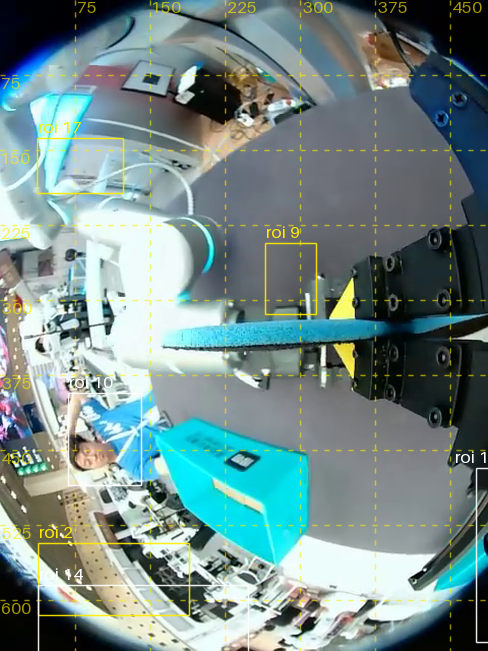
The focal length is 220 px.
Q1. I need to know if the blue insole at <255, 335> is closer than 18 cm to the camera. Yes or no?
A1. yes

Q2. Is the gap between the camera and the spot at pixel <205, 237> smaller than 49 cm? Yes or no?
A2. yes

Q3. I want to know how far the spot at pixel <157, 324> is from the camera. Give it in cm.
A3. about 25.1 cm

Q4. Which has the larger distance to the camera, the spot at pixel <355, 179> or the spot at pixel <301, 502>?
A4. the spot at pixel <301, 502>

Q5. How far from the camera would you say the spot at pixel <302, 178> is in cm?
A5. about 28.2 cm

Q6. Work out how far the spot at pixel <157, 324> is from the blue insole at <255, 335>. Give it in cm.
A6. about 21.1 cm

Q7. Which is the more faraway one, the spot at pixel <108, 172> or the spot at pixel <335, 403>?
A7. the spot at pixel <108, 172>

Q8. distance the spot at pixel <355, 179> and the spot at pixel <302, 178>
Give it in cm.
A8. about 9.0 cm

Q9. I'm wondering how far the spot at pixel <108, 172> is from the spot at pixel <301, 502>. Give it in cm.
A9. about 274.7 cm

